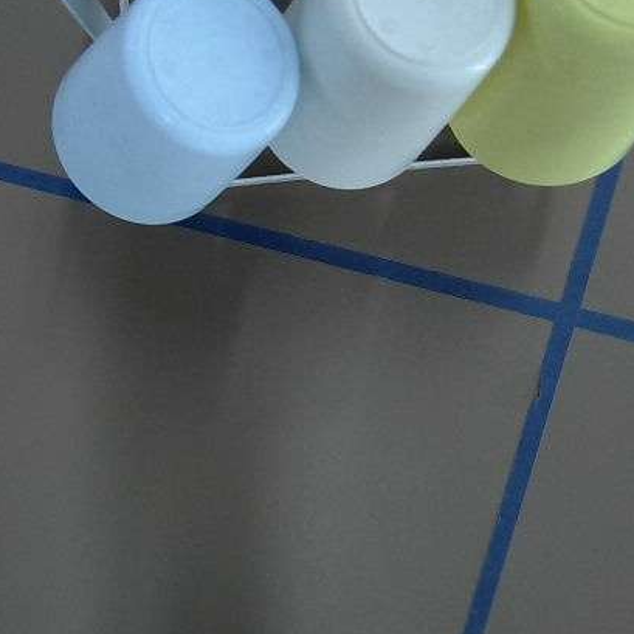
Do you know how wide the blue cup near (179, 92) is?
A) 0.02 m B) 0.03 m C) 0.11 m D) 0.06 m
D) 0.06 m
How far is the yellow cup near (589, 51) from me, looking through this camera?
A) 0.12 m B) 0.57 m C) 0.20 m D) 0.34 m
C) 0.20 m
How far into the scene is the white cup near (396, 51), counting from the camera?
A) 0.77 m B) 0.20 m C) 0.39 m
B) 0.20 m
